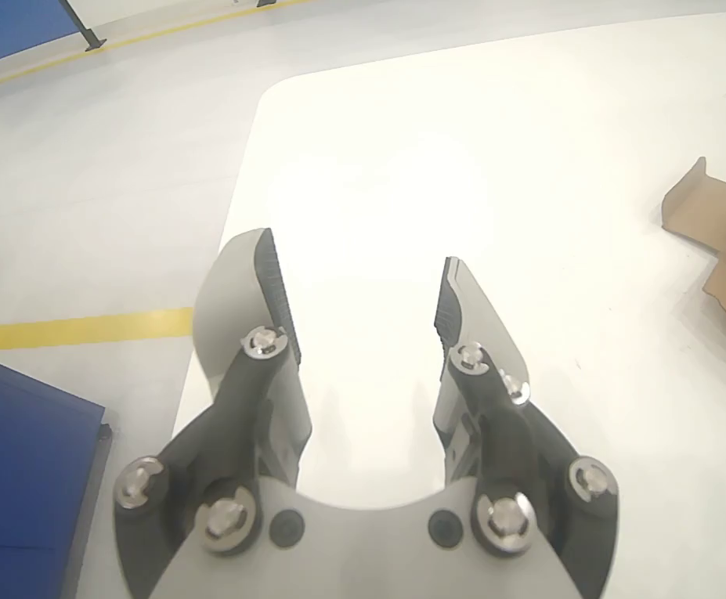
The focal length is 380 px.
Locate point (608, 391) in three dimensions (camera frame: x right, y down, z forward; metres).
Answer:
(0.152, 0.058, 0.230)

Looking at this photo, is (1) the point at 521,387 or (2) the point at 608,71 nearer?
(1) the point at 521,387

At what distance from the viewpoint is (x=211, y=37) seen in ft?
8.249

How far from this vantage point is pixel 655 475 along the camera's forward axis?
203 mm

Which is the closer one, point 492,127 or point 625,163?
point 625,163

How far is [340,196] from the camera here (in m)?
0.369

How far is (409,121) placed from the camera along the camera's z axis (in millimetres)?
411

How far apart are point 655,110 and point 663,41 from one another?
0.485 ft

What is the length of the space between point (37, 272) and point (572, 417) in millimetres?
2033

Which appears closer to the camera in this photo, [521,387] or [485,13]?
[521,387]

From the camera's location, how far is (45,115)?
243.2cm

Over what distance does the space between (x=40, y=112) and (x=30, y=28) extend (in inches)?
45.06

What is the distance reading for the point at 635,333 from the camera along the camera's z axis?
24.3 centimetres

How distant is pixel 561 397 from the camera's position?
234 mm

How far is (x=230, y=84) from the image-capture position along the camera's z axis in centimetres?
207.2

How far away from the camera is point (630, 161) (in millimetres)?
320

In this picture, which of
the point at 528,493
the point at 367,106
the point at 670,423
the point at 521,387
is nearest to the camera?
the point at 528,493

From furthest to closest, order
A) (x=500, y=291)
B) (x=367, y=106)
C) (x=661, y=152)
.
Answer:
(x=367, y=106)
(x=661, y=152)
(x=500, y=291)

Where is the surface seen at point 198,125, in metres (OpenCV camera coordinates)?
(-0.871, -0.915, 1.908)

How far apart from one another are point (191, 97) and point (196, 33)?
1.004 meters

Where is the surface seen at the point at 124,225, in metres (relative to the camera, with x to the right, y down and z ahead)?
(-1.041, -0.322, 1.605)

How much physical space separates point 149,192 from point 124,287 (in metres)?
0.539

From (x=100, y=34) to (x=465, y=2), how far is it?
3.032 m
